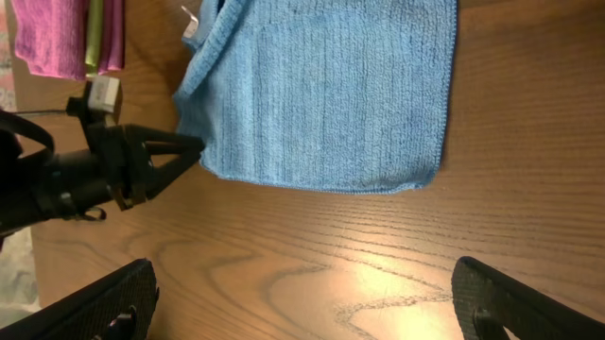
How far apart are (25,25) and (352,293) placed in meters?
0.556

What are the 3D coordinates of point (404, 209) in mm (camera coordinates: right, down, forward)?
(81, 32, 237)

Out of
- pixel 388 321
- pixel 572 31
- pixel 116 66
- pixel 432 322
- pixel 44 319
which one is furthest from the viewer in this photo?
pixel 116 66

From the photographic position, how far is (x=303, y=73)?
0.274 meters

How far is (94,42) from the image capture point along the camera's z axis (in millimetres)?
419

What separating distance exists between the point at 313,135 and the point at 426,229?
0.121m

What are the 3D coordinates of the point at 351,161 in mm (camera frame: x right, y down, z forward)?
(43, -5, 255)

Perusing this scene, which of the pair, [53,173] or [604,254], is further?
[53,173]

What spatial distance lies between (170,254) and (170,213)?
0.196 ft

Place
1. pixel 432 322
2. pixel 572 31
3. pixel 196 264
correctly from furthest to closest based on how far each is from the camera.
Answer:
pixel 196 264 → pixel 432 322 → pixel 572 31

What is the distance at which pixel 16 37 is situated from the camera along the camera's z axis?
43.7 centimetres

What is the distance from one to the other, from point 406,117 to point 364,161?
0.154 feet

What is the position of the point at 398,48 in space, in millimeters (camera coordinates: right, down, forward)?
(73, -89, 226)

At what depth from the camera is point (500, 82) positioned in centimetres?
19.4

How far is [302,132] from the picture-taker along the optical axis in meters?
0.280

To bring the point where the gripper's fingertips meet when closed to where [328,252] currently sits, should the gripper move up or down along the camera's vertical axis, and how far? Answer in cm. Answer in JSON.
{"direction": "down", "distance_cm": 4.2}

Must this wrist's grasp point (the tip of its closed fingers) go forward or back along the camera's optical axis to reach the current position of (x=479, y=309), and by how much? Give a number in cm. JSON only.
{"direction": "back", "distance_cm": 1.8}

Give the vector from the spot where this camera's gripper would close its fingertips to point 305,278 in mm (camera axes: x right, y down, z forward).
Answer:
(6, 72, 203)

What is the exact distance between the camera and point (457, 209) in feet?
0.708

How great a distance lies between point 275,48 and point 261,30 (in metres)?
0.026

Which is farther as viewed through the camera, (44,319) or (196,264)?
(196,264)

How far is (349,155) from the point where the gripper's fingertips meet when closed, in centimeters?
17.1

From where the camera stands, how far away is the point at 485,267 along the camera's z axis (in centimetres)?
8.1

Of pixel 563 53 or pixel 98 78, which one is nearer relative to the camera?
pixel 563 53

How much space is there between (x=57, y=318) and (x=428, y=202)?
0.219 metres

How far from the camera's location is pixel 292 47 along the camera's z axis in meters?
0.279

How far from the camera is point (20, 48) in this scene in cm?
43.7
